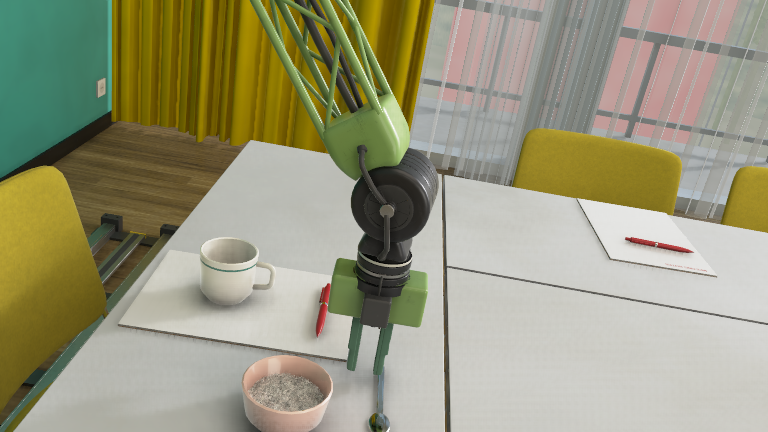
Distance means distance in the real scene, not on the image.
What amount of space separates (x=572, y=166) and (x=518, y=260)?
684 millimetres

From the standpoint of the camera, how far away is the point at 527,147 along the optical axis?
5.988 feet

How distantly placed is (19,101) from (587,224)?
7.630 ft

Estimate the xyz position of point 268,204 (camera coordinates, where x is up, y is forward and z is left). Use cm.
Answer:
(2.1, 130.0, 21.6)

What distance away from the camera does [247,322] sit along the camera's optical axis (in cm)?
93.9

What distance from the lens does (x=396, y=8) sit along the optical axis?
11.117ft

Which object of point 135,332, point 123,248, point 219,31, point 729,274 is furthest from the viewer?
point 219,31

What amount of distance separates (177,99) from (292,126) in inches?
24.14

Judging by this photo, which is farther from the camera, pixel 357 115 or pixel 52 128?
pixel 52 128

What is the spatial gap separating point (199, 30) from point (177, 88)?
0.37 metres

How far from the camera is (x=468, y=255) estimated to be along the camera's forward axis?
4.077ft

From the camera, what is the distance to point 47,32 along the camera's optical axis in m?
2.88

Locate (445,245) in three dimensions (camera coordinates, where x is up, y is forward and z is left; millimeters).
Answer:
(-54, 1272, -112)

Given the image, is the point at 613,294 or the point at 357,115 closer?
the point at 357,115

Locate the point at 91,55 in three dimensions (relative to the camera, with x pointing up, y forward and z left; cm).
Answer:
(76.4, 330.9, 139.1)

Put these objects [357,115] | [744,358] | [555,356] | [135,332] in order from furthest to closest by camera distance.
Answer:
1. [744,358]
2. [555,356]
3. [135,332]
4. [357,115]

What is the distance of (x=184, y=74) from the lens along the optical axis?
348.7cm

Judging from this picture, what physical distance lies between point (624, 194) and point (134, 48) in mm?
2638

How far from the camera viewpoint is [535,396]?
0.90 meters

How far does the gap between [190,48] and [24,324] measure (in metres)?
2.62

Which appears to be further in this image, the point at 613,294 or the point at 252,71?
the point at 252,71

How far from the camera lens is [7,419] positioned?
1656 mm

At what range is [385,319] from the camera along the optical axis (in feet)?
2.58
